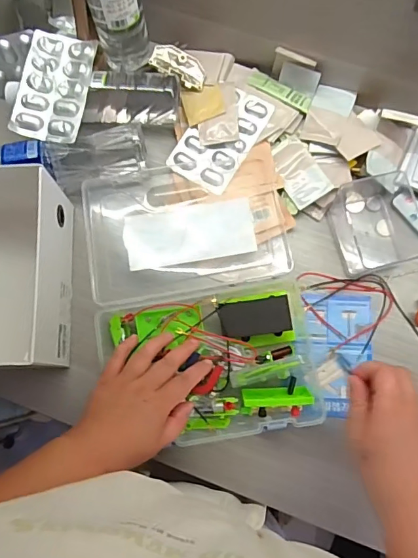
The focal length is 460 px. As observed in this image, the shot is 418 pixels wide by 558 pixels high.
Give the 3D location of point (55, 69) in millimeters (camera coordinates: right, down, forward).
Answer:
(-184, -252, 550)

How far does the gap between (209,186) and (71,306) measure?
0.223 metres

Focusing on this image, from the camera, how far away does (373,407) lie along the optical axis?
40.9 cm

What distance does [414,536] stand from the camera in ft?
1.203

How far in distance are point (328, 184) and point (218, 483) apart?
1.219 feet

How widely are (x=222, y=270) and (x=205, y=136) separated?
171mm

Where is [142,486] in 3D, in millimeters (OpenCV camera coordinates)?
(-56, 174, 383)

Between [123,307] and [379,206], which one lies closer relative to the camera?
[123,307]

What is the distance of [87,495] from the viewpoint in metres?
0.326

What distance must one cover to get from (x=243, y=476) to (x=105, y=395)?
19.7 cm

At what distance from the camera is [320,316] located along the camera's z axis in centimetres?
54.4

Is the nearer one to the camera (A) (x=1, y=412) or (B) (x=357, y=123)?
(B) (x=357, y=123)

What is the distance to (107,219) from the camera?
54.5cm

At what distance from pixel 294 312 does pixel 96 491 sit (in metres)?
0.295

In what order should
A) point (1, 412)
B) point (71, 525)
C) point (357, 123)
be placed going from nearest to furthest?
point (71, 525) → point (357, 123) → point (1, 412)

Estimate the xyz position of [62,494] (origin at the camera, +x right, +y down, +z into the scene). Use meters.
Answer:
(-0.101, 0.149, 0.315)

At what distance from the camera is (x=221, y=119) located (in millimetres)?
573

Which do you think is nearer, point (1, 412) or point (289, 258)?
point (289, 258)

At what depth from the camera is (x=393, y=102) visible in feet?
1.952

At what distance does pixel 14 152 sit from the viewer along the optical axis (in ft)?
1.747

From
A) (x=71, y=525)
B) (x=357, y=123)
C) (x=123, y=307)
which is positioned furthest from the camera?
(x=357, y=123)

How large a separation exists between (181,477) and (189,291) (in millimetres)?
215

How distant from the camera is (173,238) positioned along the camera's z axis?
54.8 cm
